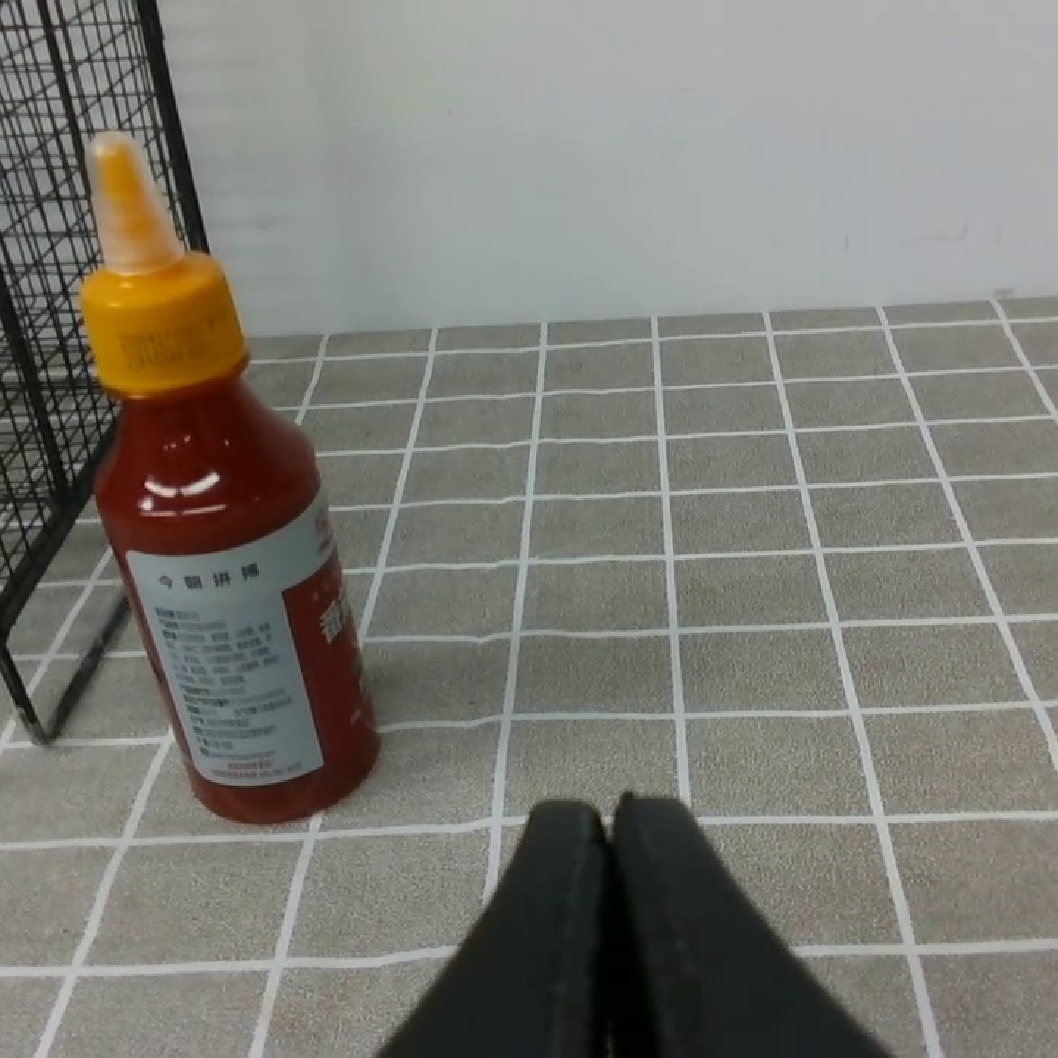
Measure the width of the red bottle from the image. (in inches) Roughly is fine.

2 inches

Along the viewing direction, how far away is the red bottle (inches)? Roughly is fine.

12 inches

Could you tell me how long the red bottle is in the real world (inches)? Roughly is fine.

7 inches

